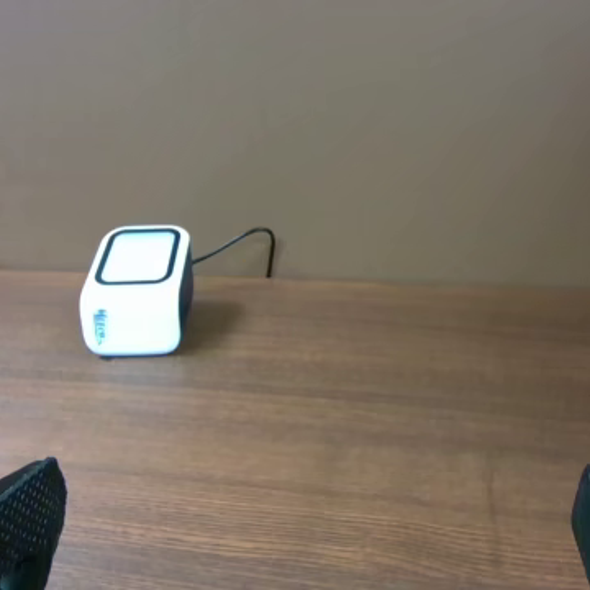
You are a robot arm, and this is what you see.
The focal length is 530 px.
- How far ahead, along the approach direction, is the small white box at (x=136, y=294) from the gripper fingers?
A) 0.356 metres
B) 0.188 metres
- A
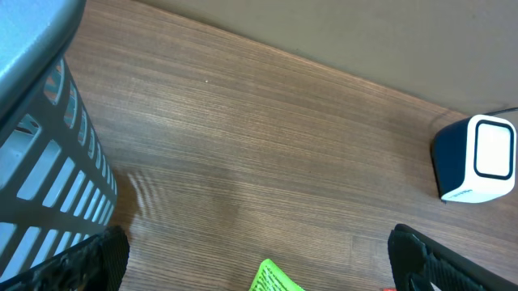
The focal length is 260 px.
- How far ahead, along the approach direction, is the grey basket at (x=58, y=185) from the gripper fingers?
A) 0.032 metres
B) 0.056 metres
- B
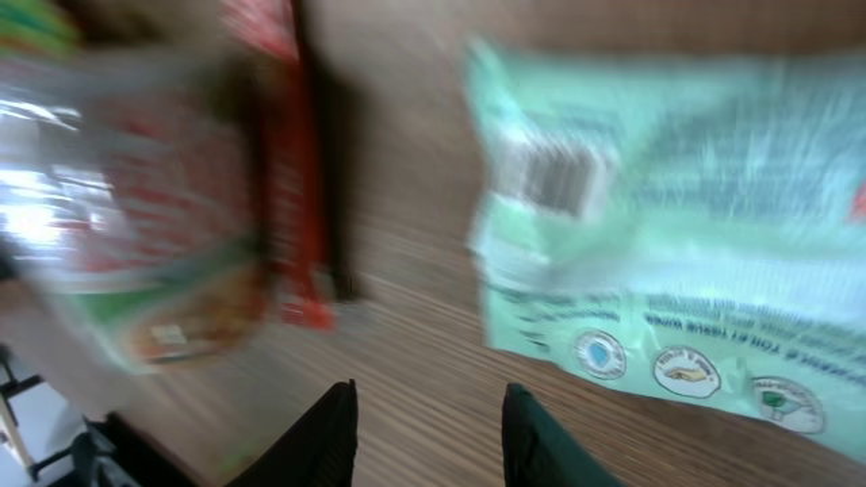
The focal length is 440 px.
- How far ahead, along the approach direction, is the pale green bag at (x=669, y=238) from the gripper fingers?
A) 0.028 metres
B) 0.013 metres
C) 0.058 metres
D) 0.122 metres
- A
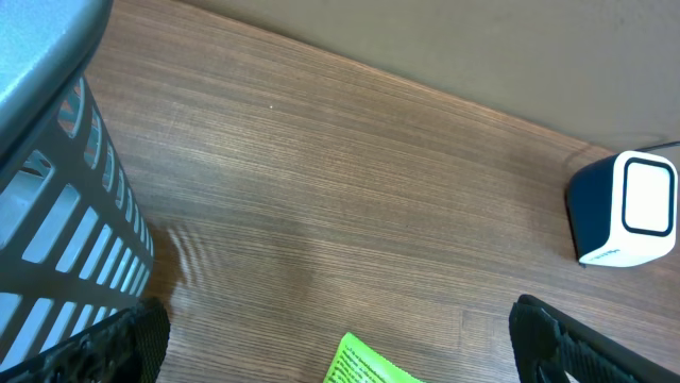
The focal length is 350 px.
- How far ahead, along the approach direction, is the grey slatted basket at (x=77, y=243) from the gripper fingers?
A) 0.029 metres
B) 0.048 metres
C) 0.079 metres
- B
